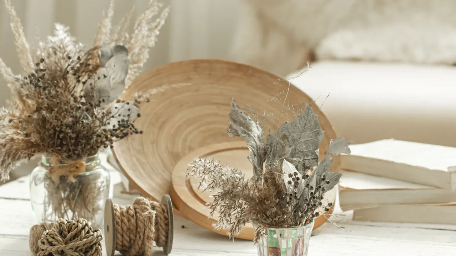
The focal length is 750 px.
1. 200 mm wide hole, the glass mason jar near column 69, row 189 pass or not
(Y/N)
Y
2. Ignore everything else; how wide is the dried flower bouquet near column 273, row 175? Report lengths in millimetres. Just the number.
177
